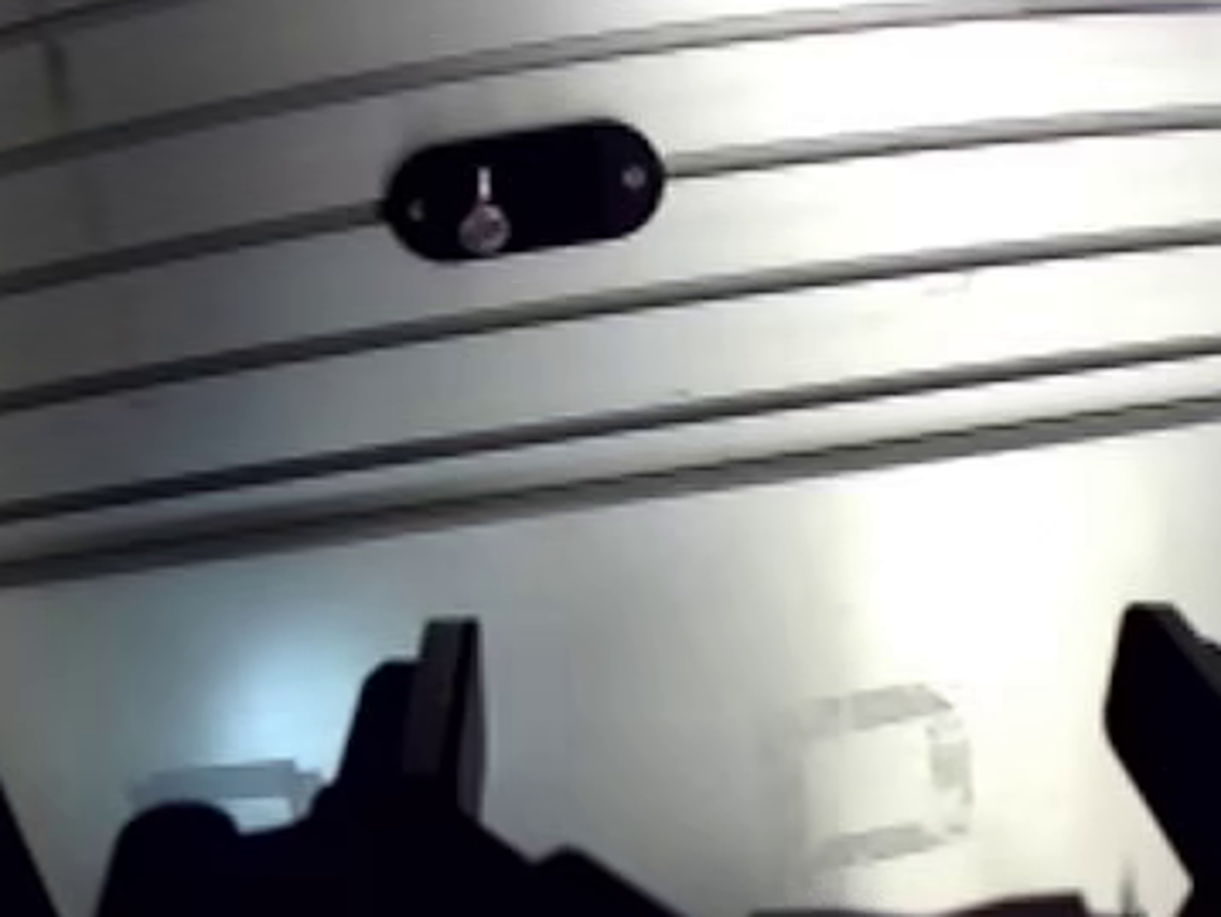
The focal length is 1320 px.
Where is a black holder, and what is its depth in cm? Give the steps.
Location: (584, 178)
Edge pixels: (376, 212), (663, 170)
Span in the image = √((663 − 376)² + (212 − 170)²) = 290 px
Actual span ≈ 10.9 cm
Distance from the camera = focal length × actual span ÷ span in the image = 1320 × 10.9 ÷ 290 = 49.6 cm
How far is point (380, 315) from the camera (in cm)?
51.1
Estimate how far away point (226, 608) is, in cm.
54.7
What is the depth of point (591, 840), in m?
0.597
